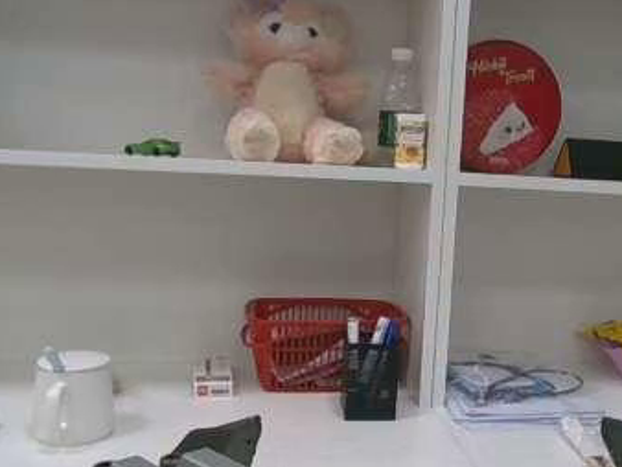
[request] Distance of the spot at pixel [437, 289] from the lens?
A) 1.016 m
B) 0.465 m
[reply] A
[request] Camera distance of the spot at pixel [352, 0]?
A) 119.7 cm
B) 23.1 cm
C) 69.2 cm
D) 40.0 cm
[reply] A
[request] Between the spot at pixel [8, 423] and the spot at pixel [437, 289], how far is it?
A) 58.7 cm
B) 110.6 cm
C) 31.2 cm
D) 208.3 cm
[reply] A
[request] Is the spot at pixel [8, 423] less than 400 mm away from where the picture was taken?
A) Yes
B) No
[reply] B
